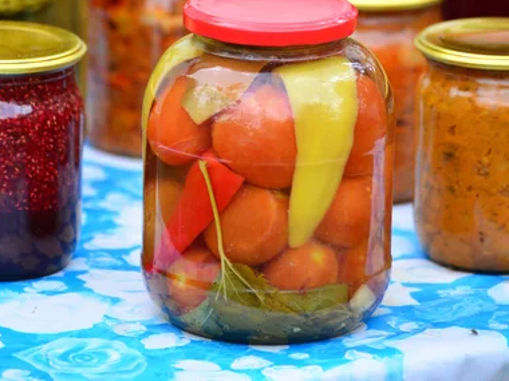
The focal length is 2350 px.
What's the camera depth reading for the red screw lid at (x=271, y=16)? Measure in millimeters.
=> about 1135 mm
